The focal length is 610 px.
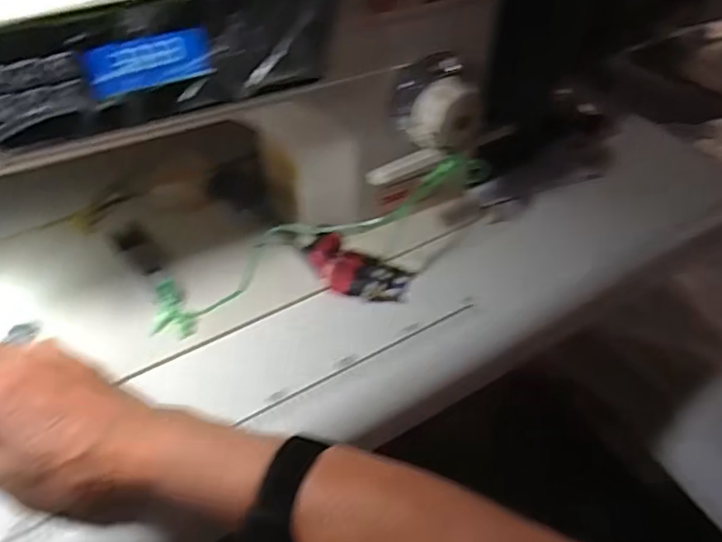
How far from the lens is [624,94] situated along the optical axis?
1470 millimetres

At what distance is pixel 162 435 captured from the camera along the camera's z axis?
1.020ft

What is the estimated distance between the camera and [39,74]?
284mm

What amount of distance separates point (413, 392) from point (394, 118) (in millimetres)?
183

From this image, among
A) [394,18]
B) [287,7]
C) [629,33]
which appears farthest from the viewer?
[629,33]

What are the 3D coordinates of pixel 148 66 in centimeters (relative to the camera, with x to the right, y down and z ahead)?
(-10.9, -10.4, 31.2)

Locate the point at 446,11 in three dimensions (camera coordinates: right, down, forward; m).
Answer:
(0.054, -0.163, 0.383)

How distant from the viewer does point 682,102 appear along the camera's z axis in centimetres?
132.0

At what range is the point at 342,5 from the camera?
0.346 meters

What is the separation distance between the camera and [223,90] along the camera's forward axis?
1.098 feet

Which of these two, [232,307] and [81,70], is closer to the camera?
[81,70]

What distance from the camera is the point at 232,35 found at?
32.0cm

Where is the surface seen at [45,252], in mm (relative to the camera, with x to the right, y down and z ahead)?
(-235, -14, 455)

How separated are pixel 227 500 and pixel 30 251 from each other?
27.7 centimetres

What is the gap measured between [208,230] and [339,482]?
257 mm

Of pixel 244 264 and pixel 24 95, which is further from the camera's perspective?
pixel 244 264

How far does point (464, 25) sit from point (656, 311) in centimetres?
37.0

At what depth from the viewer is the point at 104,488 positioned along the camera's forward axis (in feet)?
1.003

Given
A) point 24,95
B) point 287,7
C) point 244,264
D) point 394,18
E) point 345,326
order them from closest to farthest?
point 24,95
point 287,7
point 394,18
point 345,326
point 244,264

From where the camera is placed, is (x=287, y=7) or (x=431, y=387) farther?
(x=431, y=387)

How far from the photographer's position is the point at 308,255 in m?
0.450

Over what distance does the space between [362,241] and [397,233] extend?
0.029 meters

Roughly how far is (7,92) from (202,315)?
0.184 metres
